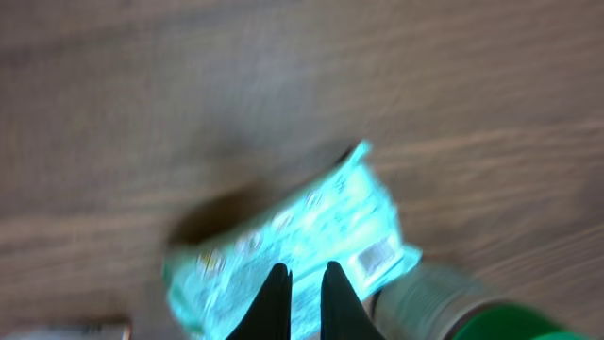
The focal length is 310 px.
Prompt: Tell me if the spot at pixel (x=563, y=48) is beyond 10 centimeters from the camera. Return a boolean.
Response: true

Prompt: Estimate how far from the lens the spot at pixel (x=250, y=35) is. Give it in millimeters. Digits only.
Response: 166

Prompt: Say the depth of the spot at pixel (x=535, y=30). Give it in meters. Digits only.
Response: 0.204

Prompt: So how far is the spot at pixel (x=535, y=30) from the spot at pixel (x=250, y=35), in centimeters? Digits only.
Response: 19.0

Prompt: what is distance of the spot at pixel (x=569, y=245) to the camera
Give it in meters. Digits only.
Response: 0.217

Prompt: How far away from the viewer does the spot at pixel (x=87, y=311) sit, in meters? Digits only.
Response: 0.155

